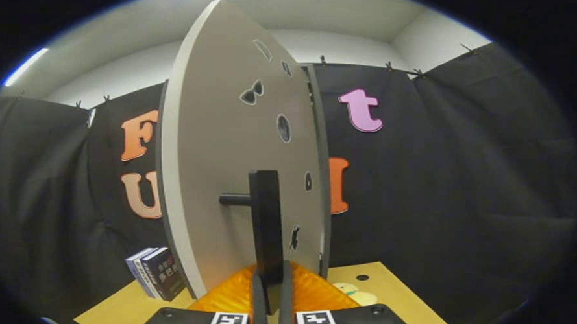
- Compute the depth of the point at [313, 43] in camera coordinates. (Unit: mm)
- Approximately 1345mm.
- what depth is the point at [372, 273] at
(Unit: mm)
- Approximately 792mm.
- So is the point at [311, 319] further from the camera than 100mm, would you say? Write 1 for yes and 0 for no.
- 0
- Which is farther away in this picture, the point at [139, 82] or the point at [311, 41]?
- The point at [311, 41].
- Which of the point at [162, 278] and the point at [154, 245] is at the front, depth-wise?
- The point at [162, 278].
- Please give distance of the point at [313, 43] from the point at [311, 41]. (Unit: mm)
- Approximately 21mm.
